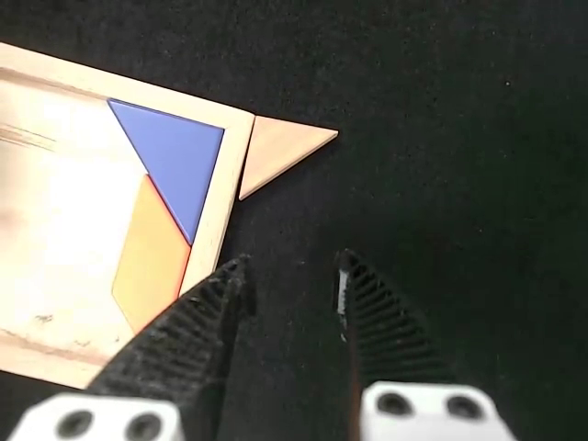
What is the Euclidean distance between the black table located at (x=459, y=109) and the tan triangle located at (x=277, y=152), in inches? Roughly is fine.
3 in
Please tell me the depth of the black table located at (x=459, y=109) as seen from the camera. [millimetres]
183 mm
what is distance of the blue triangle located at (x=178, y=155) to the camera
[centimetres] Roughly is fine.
17 cm
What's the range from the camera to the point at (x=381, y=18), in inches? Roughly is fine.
7 in
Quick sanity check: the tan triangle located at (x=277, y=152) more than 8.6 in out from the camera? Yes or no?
No
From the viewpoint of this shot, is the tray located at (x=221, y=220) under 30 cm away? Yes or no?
Yes
